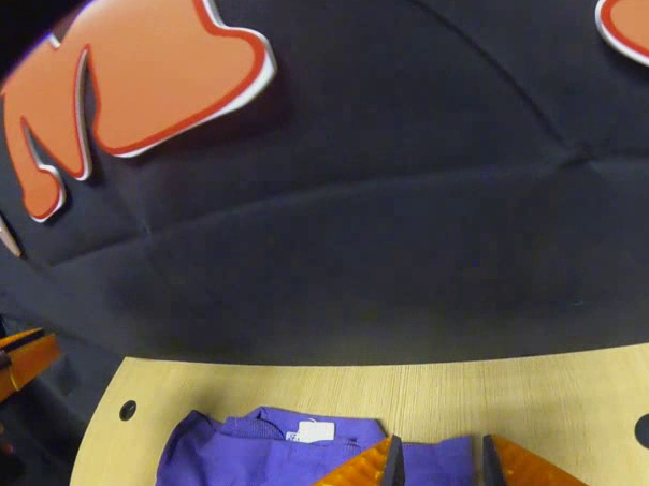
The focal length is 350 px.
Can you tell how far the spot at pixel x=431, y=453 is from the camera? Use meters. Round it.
About 0.29 meters
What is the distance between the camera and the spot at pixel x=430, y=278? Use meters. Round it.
About 0.26 meters
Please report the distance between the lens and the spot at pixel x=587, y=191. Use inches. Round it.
About 7 inches
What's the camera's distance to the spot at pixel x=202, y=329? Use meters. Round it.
About 0.43 meters
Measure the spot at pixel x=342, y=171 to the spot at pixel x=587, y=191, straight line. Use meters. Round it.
About 0.15 meters
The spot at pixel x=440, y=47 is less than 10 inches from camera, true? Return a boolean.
True
